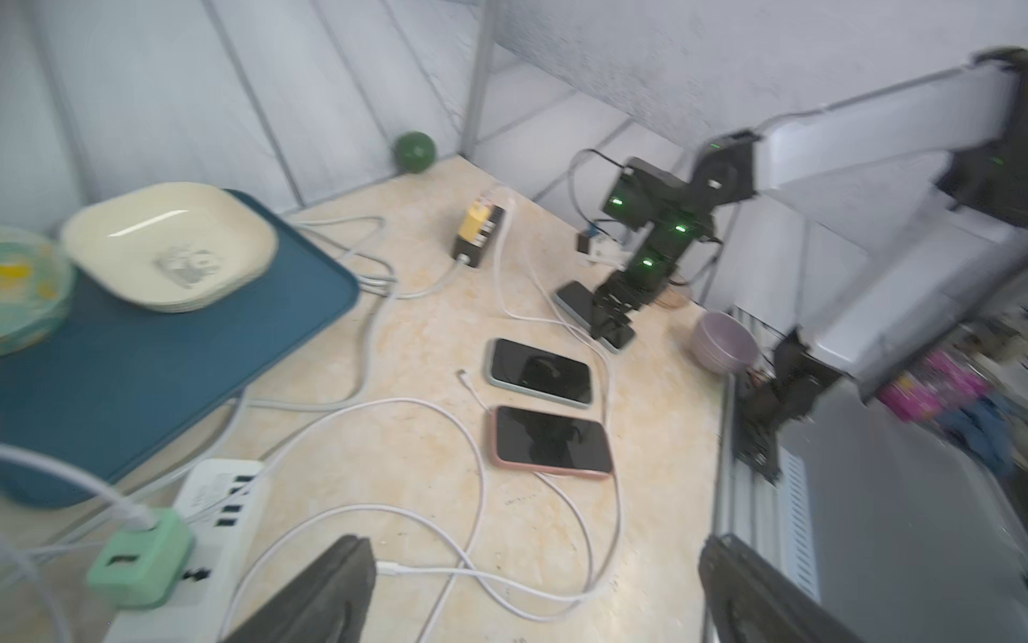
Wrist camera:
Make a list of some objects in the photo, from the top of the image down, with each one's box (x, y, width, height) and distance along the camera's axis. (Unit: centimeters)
- green ball: [394, 131, 42, 42], 64.4 cm
- cream plate: [61, 182, 217, 130], 37.7 cm
- smartphone: [485, 338, 108, 70], 46.1 cm
- smartphone: [490, 406, 123, 72], 39.8 cm
- white power strip: [104, 459, 165, 184], 22.5 cm
- green charger: [86, 508, 108, 101], 19.5 cm

